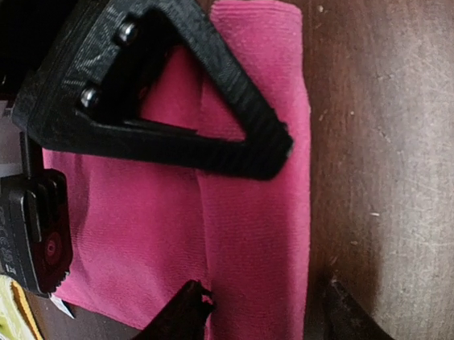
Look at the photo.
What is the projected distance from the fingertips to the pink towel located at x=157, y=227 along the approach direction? 2.5 centimeters
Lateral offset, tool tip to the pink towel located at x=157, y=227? 4.7 centimeters to the left
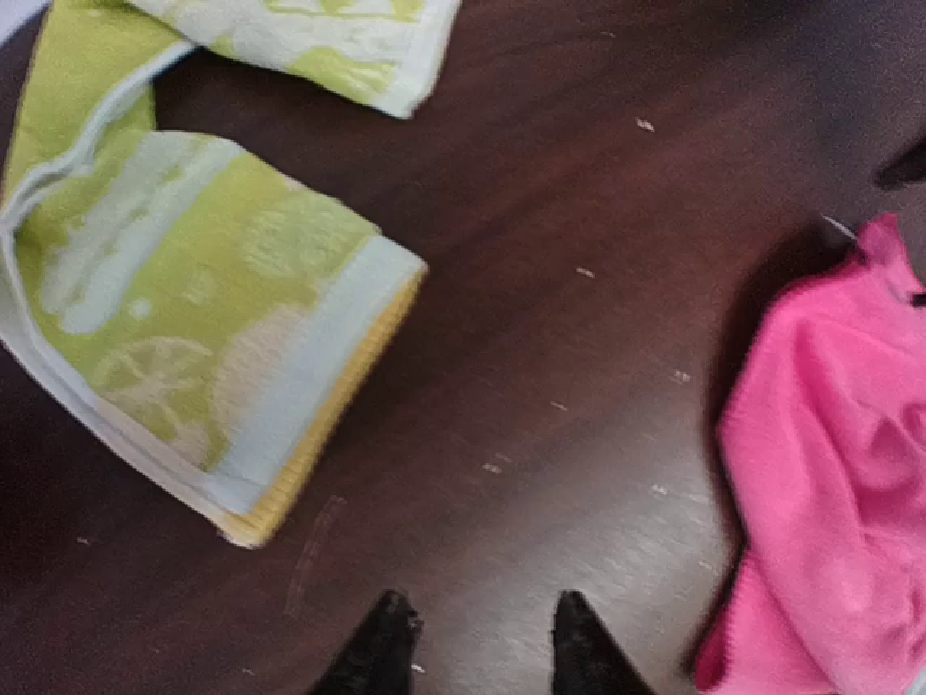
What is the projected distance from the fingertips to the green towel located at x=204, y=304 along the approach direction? 8.8 centimeters
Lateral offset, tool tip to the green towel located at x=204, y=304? 10.1 centimeters to the left
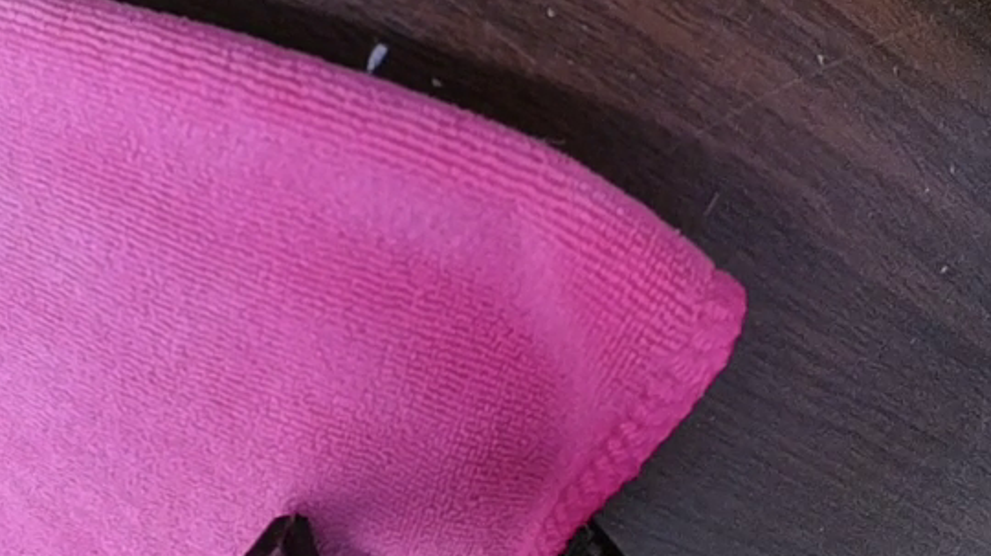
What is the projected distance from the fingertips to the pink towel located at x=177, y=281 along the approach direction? 1.0 centimeters
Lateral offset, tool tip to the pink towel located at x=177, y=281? 3.6 centimeters to the left
